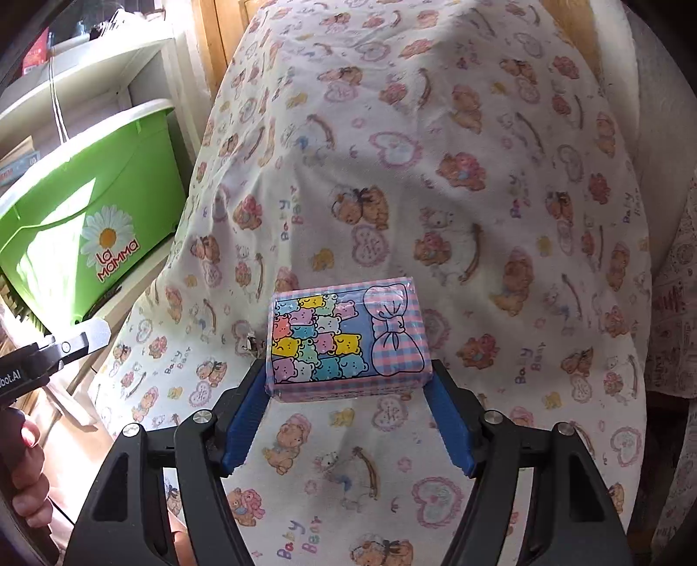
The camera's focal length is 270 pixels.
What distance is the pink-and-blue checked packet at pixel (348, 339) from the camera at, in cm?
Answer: 11.2cm
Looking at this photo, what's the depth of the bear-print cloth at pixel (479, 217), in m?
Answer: 0.140m
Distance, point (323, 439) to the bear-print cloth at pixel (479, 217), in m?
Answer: 0.179m
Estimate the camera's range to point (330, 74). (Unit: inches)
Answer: 6.6in
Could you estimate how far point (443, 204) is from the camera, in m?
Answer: 0.143m
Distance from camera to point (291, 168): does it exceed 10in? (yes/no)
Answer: No
